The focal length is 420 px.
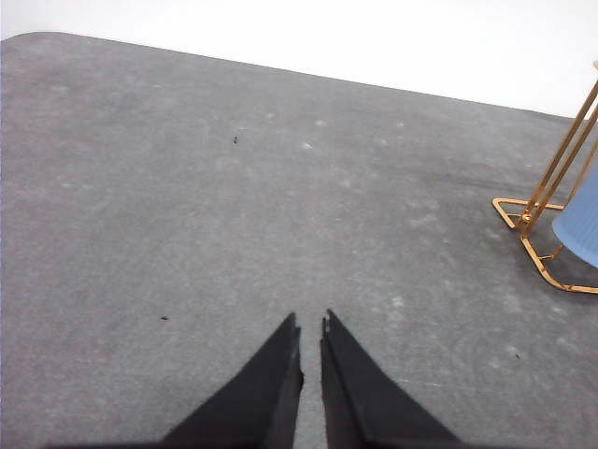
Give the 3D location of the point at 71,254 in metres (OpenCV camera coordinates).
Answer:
(-0.158, 0.020, 0.282)

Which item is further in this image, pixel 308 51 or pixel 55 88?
pixel 308 51

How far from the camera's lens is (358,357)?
3.87 inches

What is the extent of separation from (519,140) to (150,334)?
0.560 meters

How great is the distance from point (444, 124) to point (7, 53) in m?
0.604

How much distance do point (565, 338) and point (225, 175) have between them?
0.303 m

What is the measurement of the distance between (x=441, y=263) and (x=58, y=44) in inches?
24.61

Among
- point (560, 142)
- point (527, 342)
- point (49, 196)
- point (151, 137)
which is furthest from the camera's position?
point (560, 142)

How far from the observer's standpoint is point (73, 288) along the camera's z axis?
0.850ft

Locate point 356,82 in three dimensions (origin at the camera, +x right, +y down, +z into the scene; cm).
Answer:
(7.6, -23.7, 71.3)

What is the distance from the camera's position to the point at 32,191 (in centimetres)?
33.1

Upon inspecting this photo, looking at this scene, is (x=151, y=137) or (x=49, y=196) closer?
(x=49, y=196)

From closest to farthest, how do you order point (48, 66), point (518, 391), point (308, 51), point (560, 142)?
point (518, 391) → point (48, 66) → point (560, 142) → point (308, 51)

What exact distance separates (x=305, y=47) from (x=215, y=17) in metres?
0.145

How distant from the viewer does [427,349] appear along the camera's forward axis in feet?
0.876

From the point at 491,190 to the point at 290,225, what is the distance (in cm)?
24.6

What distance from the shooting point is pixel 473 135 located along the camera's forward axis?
1.950 feet

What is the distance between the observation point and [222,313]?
10.32 inches

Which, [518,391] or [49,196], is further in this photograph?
[49,196]

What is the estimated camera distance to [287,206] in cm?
37.4

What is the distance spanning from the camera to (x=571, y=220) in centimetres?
31.7

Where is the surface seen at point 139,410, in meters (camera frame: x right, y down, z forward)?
(-0.082, 0.090, 0.205)

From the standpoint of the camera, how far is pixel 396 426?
0.073 m
